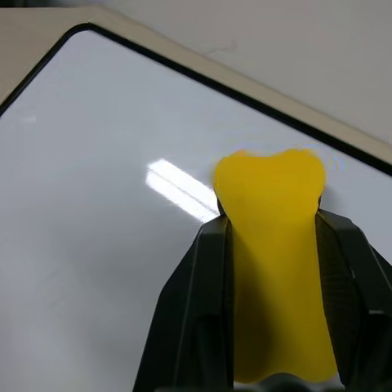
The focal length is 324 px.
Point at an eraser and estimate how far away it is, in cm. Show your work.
Pixel: (269, 187)
Endpoints: (268, 156), (282, 372)
Span in the image = √((282 - 268)² + (372 - 156)²) = 216 px
Physical span ≈ 6.3 cm
Distance from the camera = focal length · physical span / span in the image = 324 · 6.3 / 216 = 9.5 cm
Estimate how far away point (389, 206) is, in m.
0.118
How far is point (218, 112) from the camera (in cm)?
13.6
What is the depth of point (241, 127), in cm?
13.3
